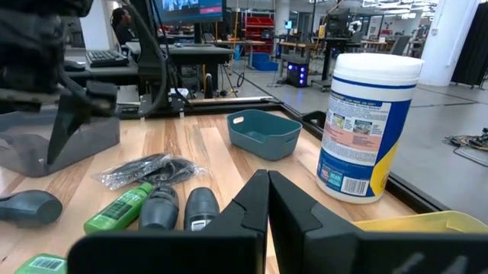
### relative to the green mini bottle at (117,215), is the yellow container at (446,221) left or right in the picture?
right

### Up or down: which image direction moves the gripper toward the yellow container at (446,221)?
down

